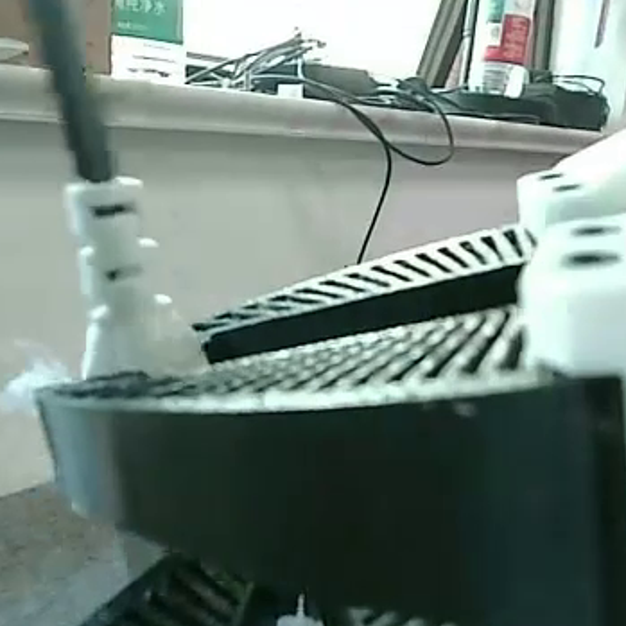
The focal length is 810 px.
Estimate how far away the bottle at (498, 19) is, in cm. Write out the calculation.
Real size: about 5.4 cm
Opposite edges: (475, 17), (534, 24)
Size in pixels = sqrt((534 - 475)^2 + (24 - 17)^2) = 59 px
Depth = focal length * real size / size in pixels = 810 * 5.4 / 59 = 74.1 cm
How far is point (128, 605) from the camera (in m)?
0.095
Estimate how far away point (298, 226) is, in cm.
64.0
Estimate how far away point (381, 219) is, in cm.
71.1
